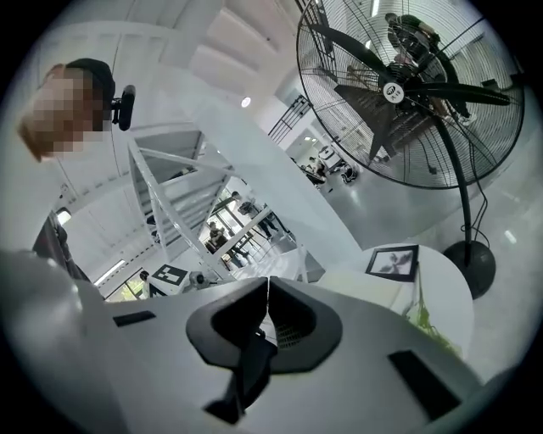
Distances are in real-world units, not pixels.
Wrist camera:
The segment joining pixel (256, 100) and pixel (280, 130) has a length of 180 cm.
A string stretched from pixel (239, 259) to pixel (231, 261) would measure 25 cm.
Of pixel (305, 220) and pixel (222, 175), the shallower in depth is pixel (305, 220).
